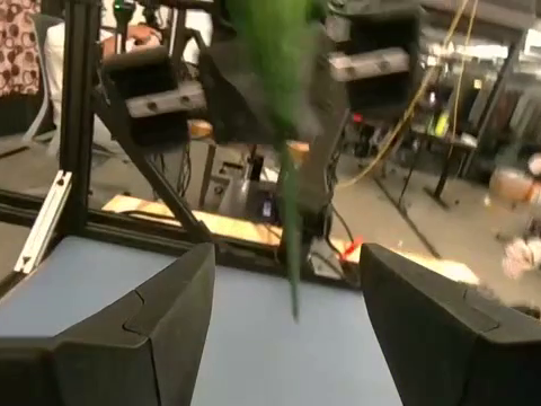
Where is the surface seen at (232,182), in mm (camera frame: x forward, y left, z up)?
(2772, 286, 159)

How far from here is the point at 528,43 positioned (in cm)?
409.0

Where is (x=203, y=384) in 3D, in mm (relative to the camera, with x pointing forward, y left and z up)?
(381, 70, -188)

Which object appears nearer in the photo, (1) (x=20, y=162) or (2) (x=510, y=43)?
(1) (x=20, y=162)

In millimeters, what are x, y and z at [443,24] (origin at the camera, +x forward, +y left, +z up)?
(4023, -1902, 1964)

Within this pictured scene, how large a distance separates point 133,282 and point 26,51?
3.403 m

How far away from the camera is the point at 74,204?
555mm

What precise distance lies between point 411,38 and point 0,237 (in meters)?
0.594

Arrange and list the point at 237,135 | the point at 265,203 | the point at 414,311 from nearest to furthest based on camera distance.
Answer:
the point at 414,311, the point at 237,135, the point at 265,203

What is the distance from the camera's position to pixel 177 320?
0.223 ft

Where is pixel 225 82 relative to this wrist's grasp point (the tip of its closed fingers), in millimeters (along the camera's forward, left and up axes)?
(86, 32, 82)

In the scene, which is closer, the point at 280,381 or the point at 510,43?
the point at 280,381

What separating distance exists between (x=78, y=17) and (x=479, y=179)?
5000mm

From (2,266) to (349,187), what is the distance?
370.8 cm

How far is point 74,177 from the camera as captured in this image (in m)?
0.540

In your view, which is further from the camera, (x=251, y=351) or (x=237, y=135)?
(x=251, y=351)

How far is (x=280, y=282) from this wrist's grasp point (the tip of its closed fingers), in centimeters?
49.0

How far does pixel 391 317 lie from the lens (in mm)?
89

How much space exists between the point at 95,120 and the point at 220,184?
7.662 ft

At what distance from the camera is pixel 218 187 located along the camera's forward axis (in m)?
2.852

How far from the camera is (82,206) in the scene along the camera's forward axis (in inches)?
22.06

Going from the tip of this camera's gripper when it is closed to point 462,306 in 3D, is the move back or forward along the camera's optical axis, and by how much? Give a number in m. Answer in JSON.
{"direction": "back", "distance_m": 0.040}

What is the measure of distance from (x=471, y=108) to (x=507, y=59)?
0.629 m

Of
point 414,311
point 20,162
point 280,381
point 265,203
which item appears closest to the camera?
point 414,311

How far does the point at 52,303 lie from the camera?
1.421ft

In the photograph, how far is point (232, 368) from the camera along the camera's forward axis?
410 mm

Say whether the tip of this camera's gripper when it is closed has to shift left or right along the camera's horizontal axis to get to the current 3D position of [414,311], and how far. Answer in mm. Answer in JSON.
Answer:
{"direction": "right", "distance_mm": 23}
